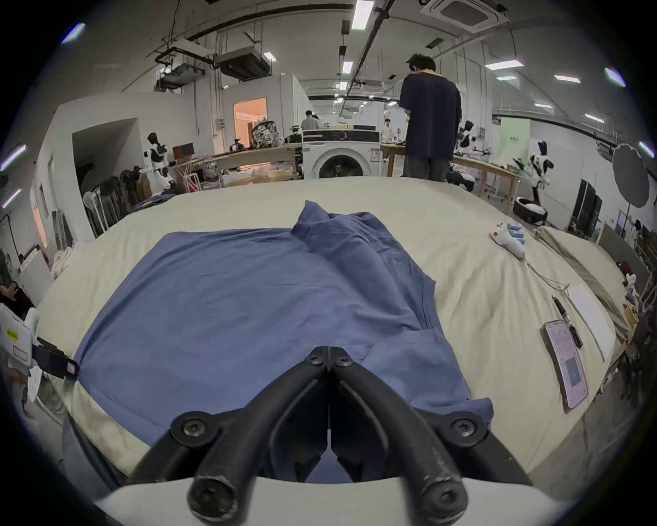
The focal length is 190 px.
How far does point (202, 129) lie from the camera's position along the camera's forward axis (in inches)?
161.73

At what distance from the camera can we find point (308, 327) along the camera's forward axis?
241mm

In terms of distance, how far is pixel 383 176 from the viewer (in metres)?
0.962

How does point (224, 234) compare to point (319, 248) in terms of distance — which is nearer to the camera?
point (319, 248)

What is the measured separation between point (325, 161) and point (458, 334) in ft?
4.774

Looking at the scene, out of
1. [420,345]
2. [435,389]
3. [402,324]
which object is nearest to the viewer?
[435,389]

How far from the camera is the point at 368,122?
6.570 m

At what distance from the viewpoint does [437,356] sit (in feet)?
0.547

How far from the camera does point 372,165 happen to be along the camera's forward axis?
1371mm

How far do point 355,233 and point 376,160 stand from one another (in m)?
1.290

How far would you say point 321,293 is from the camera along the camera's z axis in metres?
0.289

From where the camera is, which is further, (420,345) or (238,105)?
(238,105)

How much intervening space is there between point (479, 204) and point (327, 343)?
0.884 metres

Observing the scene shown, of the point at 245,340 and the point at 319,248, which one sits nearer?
the point at 245,340

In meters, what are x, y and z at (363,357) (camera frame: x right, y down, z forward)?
(0.039, 0.105, 0.198)

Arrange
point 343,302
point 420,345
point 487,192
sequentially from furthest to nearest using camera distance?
1. point 487,192
2. point 343,302
3. point 420,345

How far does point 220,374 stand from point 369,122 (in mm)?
8925

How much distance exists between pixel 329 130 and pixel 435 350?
149.4cm

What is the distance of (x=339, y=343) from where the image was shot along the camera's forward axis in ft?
0.725

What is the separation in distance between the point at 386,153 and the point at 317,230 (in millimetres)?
1435

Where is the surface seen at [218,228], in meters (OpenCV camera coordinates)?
(-0.306, -0.096, 0.482)

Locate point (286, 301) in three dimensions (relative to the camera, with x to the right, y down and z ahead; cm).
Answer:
(-6.1, 5.7, 27.8)

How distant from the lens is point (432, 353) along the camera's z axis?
17.0 cm
